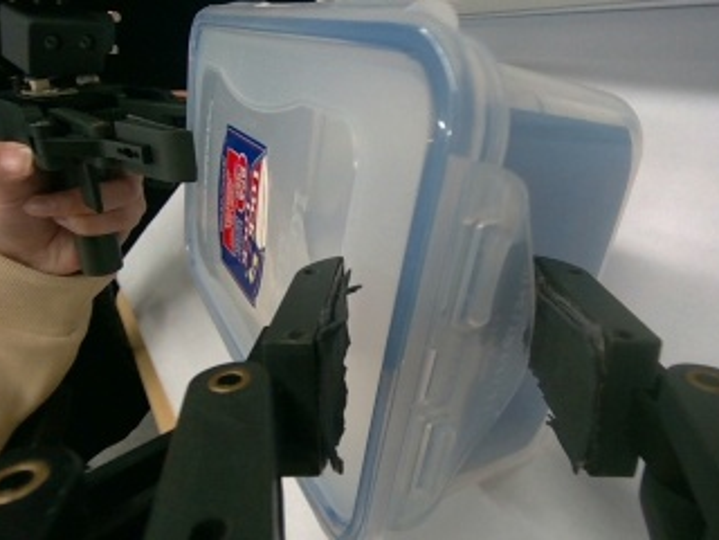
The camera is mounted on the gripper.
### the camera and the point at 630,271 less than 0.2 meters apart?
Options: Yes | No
Yes

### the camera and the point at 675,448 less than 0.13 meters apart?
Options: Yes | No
Yes

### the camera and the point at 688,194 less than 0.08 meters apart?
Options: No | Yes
No

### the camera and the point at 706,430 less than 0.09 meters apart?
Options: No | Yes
Yes

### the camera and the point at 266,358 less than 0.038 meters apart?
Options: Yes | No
No

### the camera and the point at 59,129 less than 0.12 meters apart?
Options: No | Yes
No

